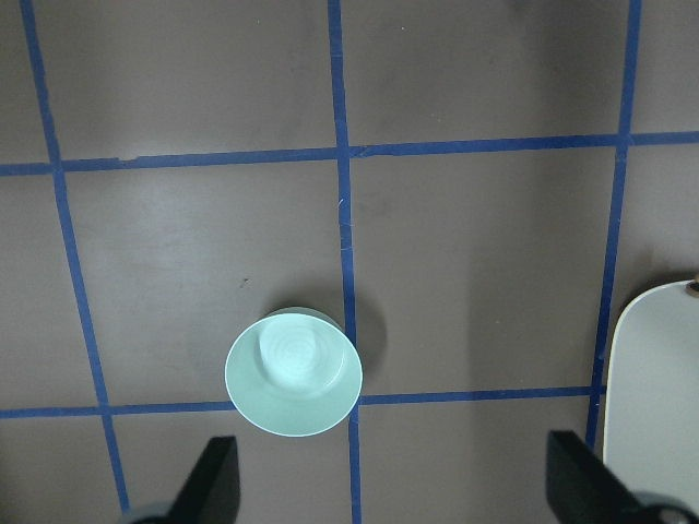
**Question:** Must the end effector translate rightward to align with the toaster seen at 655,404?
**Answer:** Yes

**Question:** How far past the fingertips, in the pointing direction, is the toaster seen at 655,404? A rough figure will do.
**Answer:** 13in along the approach axis.

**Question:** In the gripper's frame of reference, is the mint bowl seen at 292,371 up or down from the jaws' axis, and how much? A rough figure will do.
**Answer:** Shift 3in down.

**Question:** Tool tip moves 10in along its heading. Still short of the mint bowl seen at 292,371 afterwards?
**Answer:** Yes

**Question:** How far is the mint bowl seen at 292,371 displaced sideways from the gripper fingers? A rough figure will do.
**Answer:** 3in to the left.

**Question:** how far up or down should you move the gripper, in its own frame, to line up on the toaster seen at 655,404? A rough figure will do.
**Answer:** The gripper should go 5in down.

